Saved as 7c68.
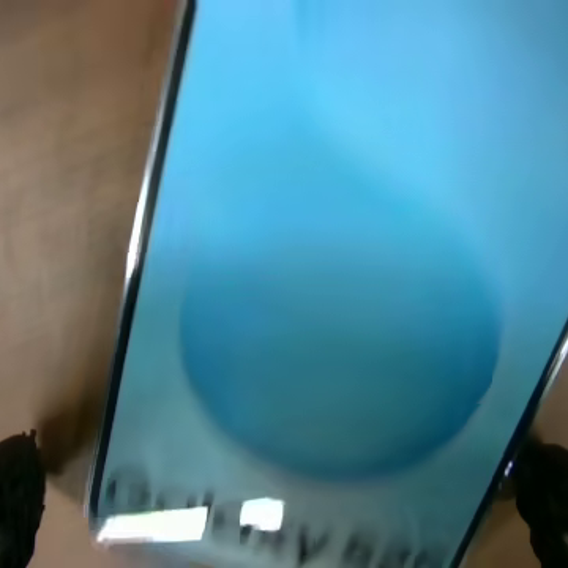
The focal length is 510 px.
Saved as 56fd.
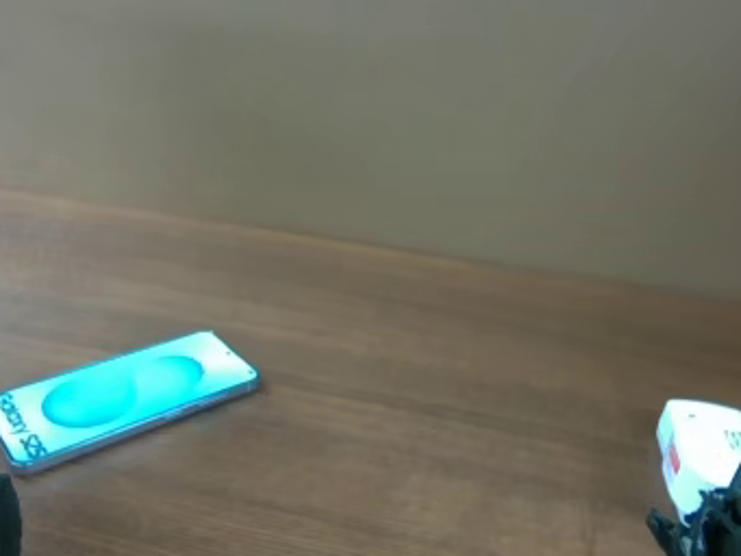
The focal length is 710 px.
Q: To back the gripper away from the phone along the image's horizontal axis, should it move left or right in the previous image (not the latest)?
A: left
